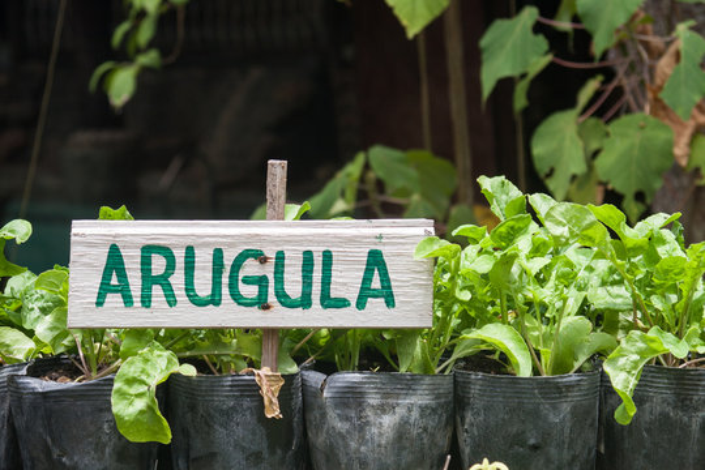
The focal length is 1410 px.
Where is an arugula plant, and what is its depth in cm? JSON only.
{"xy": [521, 283], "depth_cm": 117.0}
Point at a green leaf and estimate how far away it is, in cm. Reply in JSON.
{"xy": [636, 158], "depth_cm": 180.0}
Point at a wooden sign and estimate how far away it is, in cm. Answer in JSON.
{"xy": [248, 274], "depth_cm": 114.4}
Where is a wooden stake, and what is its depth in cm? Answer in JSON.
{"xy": [274, 216], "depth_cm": 117.7}
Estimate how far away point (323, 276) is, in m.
1.141
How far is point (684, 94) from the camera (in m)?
1.731
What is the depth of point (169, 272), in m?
1.142
